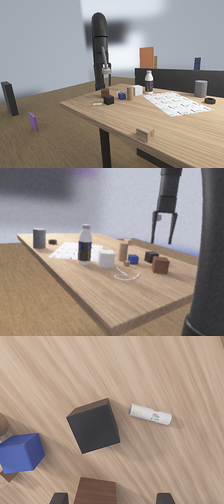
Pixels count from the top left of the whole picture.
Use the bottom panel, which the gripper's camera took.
how far till the fingertips are even with the battery
78 millimetres
how much do i slide the jaws over and up or down so they're lined up on the block located at [21, 453]
100 millimetres to the left, 7 millimetres up
Tell me if the cube located at [94, 426] is further right than the fingers.
no
So how far away from us is the block located at [21, 453] in this picture?
158 millimetres
Give me the side offset to the battery, measured from the fingertips.
44 millimetres to the right
The cube located at [94, 426] — depth?
142 millimetres
On the wrist camera, does the arm need to shift up or down to be pointed dead at the cube located at [94, 426]?
up
